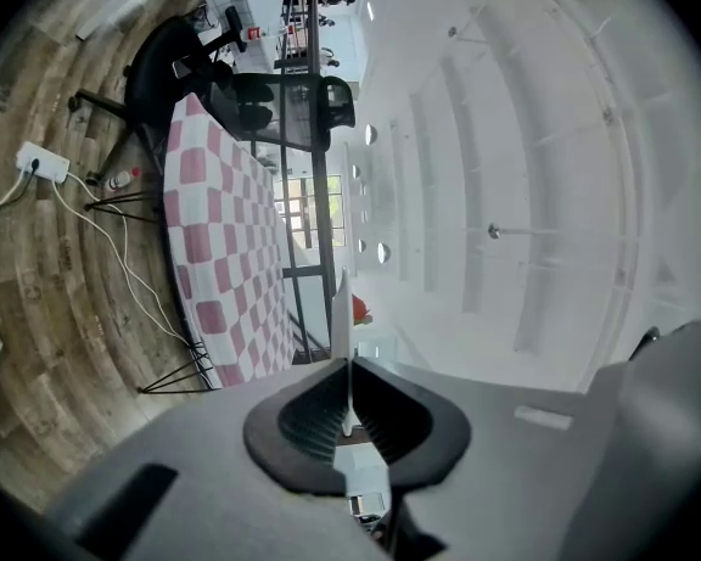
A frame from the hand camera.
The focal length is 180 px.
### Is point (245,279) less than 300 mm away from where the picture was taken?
no

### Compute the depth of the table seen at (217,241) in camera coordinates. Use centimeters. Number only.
41.0

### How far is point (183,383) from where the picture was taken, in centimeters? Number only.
89.7

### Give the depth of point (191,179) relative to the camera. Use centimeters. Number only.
31.4

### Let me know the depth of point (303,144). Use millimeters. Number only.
763

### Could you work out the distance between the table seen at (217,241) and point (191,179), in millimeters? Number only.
170

